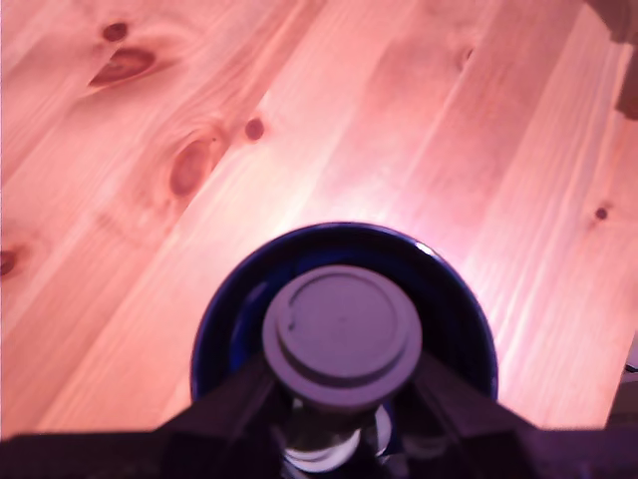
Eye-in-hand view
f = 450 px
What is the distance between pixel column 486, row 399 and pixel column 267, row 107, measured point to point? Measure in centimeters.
20.6 cm.
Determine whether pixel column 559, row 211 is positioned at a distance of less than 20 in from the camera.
Yes.
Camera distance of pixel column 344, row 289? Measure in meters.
0.097 m.
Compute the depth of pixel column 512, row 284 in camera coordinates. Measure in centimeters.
22.2 cm.
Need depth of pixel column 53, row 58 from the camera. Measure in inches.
10.4 in.
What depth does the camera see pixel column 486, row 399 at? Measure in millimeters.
89 mm.
